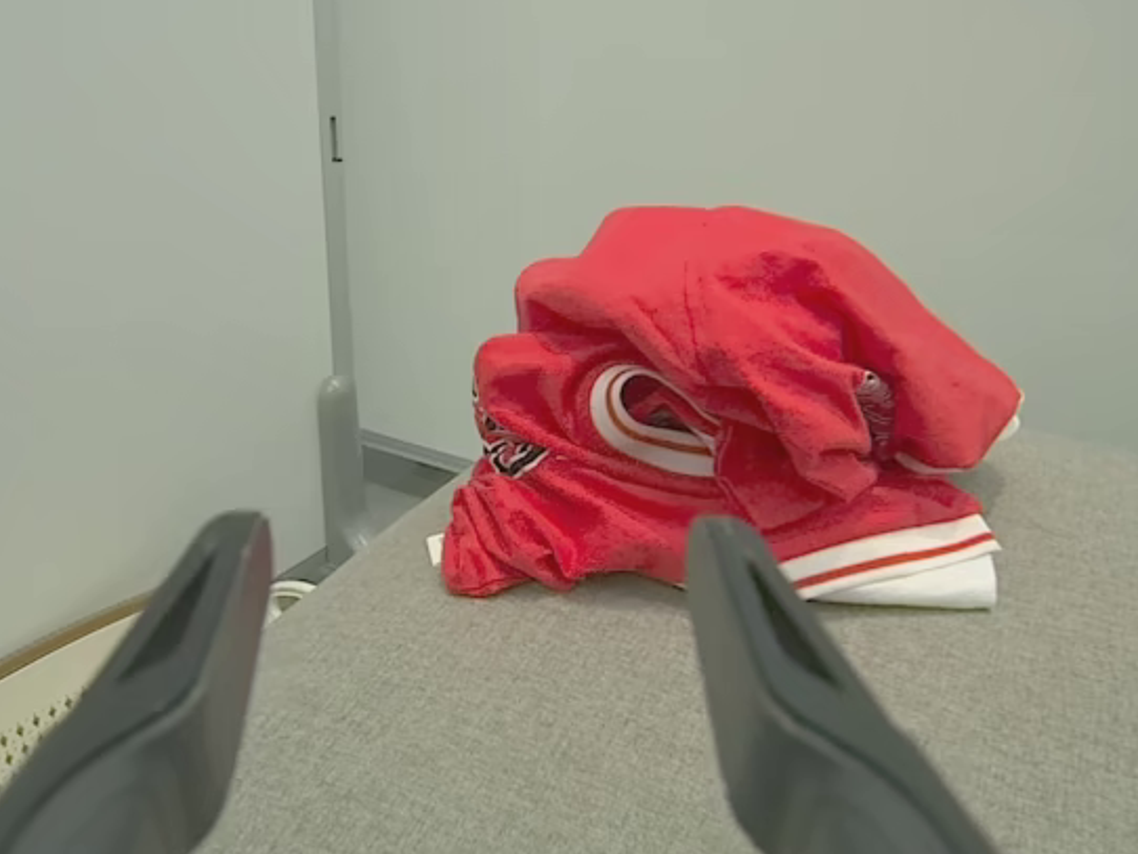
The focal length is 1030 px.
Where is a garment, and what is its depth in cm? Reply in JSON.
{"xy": [723, 401], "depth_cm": 35.0}
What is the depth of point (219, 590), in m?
0.093
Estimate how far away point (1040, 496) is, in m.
0.456
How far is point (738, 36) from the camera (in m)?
0.803
